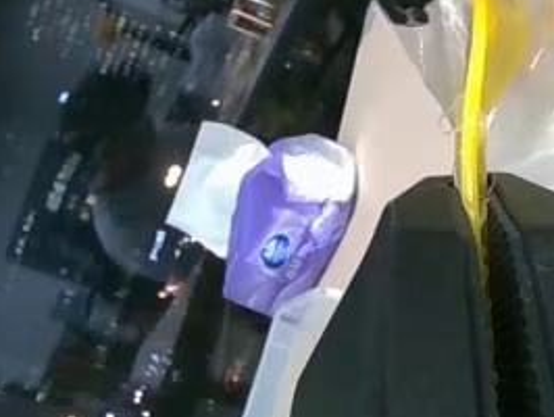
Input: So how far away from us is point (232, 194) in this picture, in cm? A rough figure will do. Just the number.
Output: 62
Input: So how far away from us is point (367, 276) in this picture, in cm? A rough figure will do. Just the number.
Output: 7
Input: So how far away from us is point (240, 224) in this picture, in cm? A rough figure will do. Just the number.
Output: 61
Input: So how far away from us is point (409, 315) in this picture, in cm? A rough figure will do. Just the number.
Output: 7
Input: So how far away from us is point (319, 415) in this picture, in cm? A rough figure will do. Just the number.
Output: 6
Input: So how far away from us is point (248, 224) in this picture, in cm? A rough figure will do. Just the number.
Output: 61
